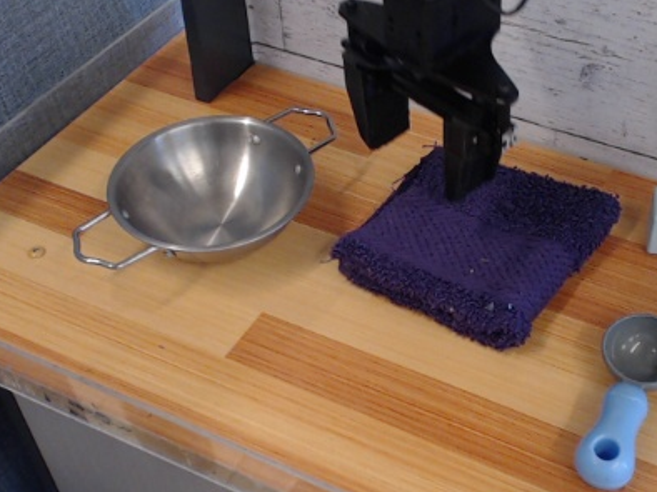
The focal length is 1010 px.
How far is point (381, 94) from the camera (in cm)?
47.5
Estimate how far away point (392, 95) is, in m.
0.481
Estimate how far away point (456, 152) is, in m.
0.436
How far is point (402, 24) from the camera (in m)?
0.419
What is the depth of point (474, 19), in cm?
42.7
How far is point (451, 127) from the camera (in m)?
0.428
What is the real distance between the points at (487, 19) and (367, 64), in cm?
5.9
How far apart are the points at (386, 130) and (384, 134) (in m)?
0.002
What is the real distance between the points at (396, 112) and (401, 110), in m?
0.003
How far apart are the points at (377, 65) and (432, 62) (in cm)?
4.7
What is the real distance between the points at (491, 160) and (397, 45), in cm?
6.9
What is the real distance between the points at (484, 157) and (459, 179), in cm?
2.0
